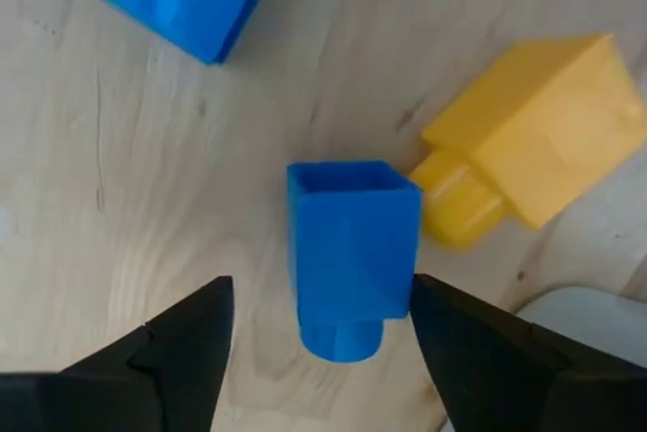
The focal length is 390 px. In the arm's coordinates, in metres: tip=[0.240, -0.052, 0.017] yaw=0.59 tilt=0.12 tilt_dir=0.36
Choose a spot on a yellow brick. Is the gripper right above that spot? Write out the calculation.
Yellow brick: pixel (526, 144)
Going straight down, the gripper lands at: (319, 287)
Offset right in the picture ~ 0.046 m
Offset up in the picture ~ 0.040 m
Picture right, in the arm's axes = (cos(yaw), sin(yaw)) = (cos(0.59), sin(0.59)) = (0.831, 0.556)
Picture up, in the arm's axes = (-sin(yaw), cos(yaw)) = (-0.556, 0.831)
Move = offset right * picture right + offset up * picture up = 0.046 * (0.831, 0.556) + 0.040 * (-0.556, 0.831) = (0.016, 0.059) m
New position = tip + move = (0.240, -0.052) + (0.016, 0.059) = (0.256, 0.007) m
Distance to move = sqrt(0.016**2 + 0.059**2) = 0.061 m
Lined up (within 0.02 m)? 0.061 >= 0.02, so no
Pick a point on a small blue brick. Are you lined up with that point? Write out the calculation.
Small blue brick: pixel (352, 257)
Going straight down, the gripper lands at: (319, 287)
Offset right in the picture ~ 0.006 m
Offset up in the picture ~ 0.016 m
Picture right, in the arm's axes = (cos(yaw), sin(yaw)) = (cos(0.59), sin(0.59)) = (0.831, 0.556)
Picture up, in the arm's axes = (-sin(yaw), cos(yaw)) = (-0.556, 0.831)
Move = offset right * picture right + offset up * picture up = 0.006 * (0.831, 0.556) + 0.016 * (-0.556, 0.831) = (-0.004, 0.017) m
New position = tip + move = (0.240, -0.052) + (-0.004, 0.017) = (0.236, -0.035) m
Distance to move = sqrt((-0.004)**2 + 0.017**2) = 0.017 m
Lined up (within 0.02 m)? 0.017 < 0.02, so yes
